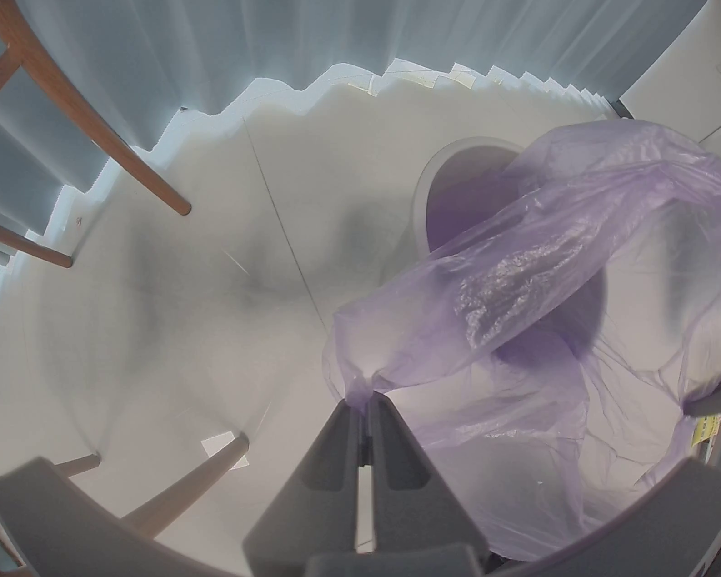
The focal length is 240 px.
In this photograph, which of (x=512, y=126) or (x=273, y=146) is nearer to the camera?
(x=273, y=146)

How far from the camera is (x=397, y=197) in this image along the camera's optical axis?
438 millimetres

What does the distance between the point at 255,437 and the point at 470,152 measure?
47.4 cm

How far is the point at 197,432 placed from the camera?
1.014 feet

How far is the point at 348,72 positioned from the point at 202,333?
0.726m

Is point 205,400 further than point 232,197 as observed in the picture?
No

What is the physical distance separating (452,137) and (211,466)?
767mm

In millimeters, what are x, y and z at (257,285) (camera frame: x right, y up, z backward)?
(-170, 4, -372)

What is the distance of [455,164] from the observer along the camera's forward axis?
191 millimetres

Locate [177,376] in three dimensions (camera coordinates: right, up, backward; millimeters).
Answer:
(-306, -152, -323)

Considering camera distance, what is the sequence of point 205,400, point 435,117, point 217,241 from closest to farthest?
point 205,400 → point 217,241 → point 435,117

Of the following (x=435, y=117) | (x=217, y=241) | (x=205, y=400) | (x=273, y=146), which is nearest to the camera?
(x=205, y=400)

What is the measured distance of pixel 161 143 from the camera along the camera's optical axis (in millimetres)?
392

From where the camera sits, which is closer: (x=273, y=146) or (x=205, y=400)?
(x=205, y=400)

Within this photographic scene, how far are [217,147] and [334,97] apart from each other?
0.308 meters

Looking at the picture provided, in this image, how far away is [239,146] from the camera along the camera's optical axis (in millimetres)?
418

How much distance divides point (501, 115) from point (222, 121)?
2.577ft

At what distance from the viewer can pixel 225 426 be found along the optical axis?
0.319 m

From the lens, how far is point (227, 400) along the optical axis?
0.329m

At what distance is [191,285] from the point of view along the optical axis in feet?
1.166

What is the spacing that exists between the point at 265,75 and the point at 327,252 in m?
0.473

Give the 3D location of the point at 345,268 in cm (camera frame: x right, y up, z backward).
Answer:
(-2.5, 3.4, -39.7)

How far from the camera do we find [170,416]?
30.6cm
